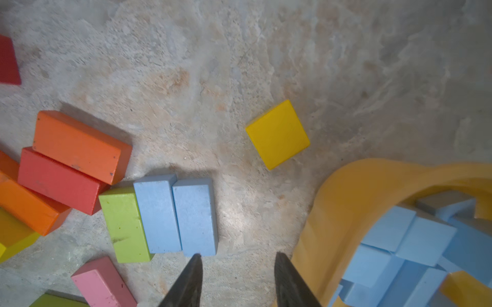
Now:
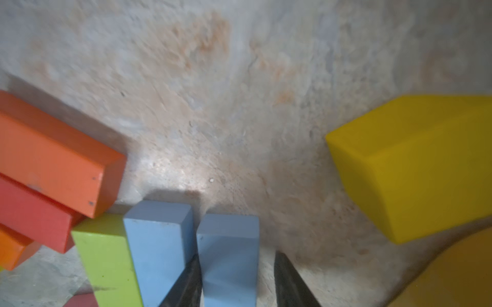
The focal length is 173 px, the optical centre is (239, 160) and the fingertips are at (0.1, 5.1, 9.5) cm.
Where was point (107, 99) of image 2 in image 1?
[121, 113]
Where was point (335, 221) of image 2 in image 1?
[260, 177]
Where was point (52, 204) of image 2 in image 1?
[87, 177]
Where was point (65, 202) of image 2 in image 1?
[95, 175]
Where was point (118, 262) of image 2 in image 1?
[128, 215]
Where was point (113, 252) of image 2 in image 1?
[126, 206]
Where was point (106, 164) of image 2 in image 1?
[122, 148]
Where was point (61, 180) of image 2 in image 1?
[94, 160]
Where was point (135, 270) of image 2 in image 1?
[141, 218]
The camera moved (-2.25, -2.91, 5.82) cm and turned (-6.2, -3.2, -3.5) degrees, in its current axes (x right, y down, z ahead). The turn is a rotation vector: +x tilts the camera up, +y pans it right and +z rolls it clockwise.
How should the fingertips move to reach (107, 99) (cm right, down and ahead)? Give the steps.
In image 1: (121, 113)
Lens distortion: small
Corrected for the turn = (121, 113) rotated by (6.2, 3.2, 3.5) degrees = (134, 87)
Shift in x = 134 - 107 = 27 px
Pixels from centre = 134 - 239 = -105 px
Depth = (focal length · move right - pixels from centre · move ahead) / shift = (173 · (-2.25) - (-105) · 5.82) / 27 = (-389.25 - (-611.1)) / 27 = 221.85 / 27 = 8.2 cm
Right of the camera = (x - centre x) · depth / focal length = (107 - 239) · 8.2 / 173 = -6.3 cm
Down from the camera = (y - centre y) · depth / focal length = (99 - 160) · 8.2 / 173 = -2.9 cm
Offset = (right, down, depth) - fingertips = (-6.3, -2.9, 8.2) - (0.1, 5.1, 9.5) = (-6.4, -8.0, -1.3) cm
Between the fingers? no
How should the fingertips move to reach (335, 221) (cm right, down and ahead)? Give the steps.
In image 1: (260, 177)
Lens distortion: small
Corrected for the turn = (260, 177) rotated by (6.2, 3.2, 3.5) degrees = (269, 160)
Shift in x = 269 - 335 = -66 px
Pixels from centre = 269 - 239 = 30 px
Depth = (focal length · move right - pixels from centre · move ahead) / shift = (173 · (-2.25) - 30 · 5.82) / (-66) = (-389.25 - 174.6) / (-66) = -563.85 / (-66) = 8.5 cm
Right of the camera ≈ 4.8 cm
Down from the camera ≈ 2.8 cm
Offset = (right, down, depth) - fingertips = (4.8, 2.8, 8.5) - (0.1, 5.1, 9.5) = (4.7, -2.3, -1.0) cm
Between the fingers? no
